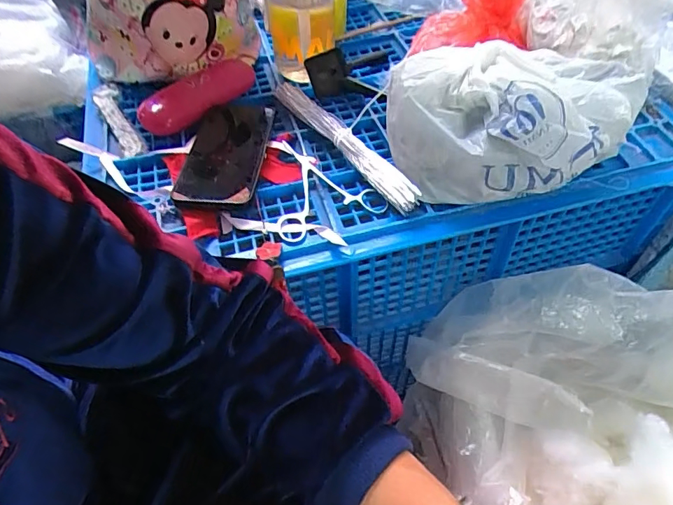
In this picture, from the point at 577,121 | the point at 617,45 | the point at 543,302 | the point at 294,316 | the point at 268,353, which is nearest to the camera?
the point at 268,353

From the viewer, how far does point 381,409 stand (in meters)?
0.300

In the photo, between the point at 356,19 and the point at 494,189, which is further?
the point at 356,19

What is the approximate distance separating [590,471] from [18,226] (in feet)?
1.665

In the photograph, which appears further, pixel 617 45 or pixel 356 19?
pixel 356 19

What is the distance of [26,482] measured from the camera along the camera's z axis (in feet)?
0.893

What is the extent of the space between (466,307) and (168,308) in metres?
0.322

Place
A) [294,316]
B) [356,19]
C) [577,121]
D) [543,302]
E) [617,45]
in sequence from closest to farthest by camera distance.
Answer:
1. [294,316]
2. [577,121]
3. [543,302]
4. [617,45]
5. [356,19]

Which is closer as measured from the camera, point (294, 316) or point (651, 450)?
point (294, 316)

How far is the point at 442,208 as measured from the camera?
1.502 feet

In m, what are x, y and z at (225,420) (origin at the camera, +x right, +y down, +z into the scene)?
(-0.077, 0.117, 0.331)

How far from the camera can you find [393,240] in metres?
0.441

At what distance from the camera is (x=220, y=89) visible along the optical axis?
0.560 metres

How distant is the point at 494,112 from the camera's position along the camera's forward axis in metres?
0.407

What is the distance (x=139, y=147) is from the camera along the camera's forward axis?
0.518m

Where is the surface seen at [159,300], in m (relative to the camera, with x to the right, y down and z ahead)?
(-0.112, 0.030, 0.300)

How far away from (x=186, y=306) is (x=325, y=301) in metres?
0.202

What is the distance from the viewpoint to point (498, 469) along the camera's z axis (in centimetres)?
47.8

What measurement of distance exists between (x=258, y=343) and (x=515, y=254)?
1.079 ft

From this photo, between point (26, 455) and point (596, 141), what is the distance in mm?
472

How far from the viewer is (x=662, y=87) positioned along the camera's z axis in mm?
580

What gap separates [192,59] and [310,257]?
305 mm

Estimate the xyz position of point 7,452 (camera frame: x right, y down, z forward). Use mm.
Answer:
(-176, 107, 253)
